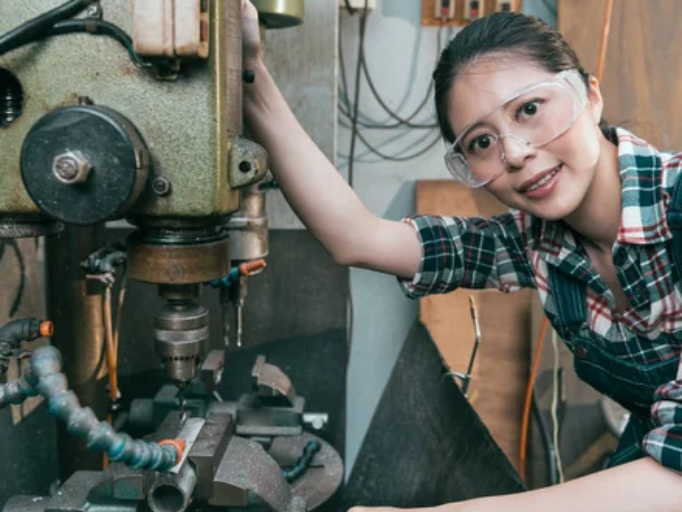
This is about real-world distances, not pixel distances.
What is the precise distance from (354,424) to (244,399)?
1.01 m

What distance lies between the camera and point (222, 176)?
2.36 ft

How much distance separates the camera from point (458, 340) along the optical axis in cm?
214

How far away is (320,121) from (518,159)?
29.8 inches

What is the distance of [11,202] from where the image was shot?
0.73 meters

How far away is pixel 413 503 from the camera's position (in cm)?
132

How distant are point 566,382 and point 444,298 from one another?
0.47 metres

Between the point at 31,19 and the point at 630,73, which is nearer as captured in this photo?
the point at 31,19

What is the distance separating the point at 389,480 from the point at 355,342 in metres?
0.91

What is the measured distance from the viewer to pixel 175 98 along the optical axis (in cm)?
70

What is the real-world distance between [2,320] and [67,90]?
79 cm

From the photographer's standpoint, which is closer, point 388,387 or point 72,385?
point 72,385

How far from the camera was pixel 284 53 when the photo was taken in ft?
5.41

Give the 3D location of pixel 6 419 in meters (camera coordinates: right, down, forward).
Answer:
(-0.64, 0.31, 1.33)

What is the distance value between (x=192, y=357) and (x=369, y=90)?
5.01 ft

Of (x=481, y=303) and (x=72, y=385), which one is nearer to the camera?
(x=72, y=385)

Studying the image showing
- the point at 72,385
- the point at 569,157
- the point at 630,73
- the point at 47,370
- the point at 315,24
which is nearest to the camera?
the point at 47,370

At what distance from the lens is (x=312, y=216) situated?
1.21 meters

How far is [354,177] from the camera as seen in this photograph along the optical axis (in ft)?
7.33

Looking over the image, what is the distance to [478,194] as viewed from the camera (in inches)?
83.7

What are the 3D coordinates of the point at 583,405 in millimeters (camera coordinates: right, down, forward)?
(772, 475, 2174)

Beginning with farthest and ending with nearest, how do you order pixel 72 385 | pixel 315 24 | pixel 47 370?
pixel 315 24 → pixel 72 385 → pixel 47 370

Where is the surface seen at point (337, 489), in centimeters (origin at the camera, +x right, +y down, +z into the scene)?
(-1, 44, 131)
